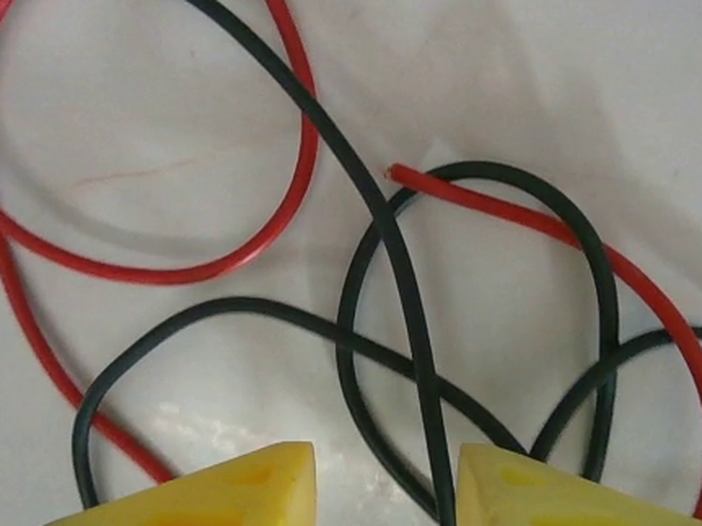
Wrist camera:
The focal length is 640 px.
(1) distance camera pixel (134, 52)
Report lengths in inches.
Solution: 4.8
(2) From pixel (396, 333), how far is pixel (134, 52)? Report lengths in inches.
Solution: 2.9
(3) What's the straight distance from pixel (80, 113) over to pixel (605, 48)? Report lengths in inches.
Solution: 3.9
